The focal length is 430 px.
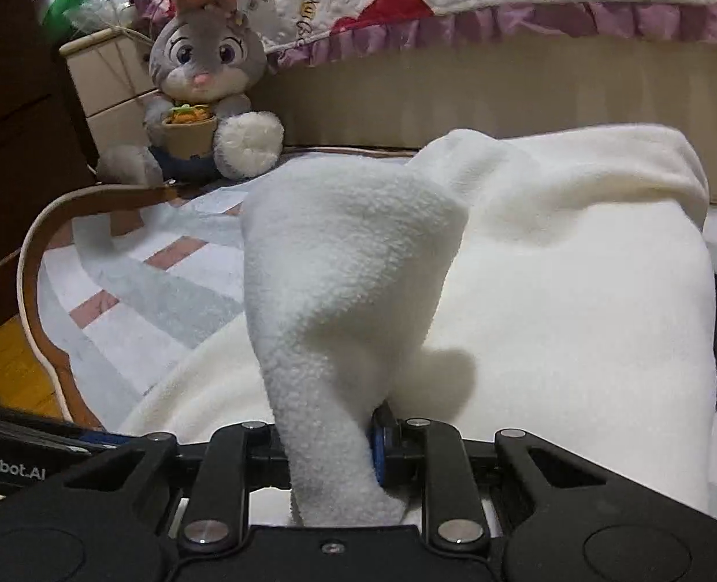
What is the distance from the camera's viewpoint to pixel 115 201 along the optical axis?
22.49 inches

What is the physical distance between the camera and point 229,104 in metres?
0.652

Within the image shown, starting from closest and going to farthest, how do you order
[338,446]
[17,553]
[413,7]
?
[17,553] → [338,446] → [413,7]

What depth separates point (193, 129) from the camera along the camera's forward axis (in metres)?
0.614

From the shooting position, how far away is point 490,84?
19.66 inches

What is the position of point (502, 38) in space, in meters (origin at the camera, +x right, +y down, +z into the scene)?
(0.176, -0.304, 0.433)

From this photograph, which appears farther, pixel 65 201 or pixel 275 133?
pixel 275 133

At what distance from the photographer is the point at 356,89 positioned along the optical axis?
64.4cm

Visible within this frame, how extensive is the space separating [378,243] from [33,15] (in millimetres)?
644

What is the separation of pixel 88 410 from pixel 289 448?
0.284 metres

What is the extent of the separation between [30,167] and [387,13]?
1.790 feet

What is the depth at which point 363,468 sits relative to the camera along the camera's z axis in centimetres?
9.4

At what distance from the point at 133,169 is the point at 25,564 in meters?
0.684

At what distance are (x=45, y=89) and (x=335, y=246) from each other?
0.604 metres

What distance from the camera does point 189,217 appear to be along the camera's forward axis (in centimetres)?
58.8

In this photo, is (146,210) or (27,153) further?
(146,210)

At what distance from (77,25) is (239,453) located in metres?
0.917

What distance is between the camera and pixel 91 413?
285mm

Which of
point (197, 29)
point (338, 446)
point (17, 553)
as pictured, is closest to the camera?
point (17, 553)

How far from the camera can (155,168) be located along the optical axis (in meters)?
0.630

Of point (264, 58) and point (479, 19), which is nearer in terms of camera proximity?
point (479, 19)

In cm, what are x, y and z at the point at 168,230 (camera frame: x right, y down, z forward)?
(-27.1, -9.0, 57.2)

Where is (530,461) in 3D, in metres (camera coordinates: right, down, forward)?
(0.036, 0.034, 0.079)
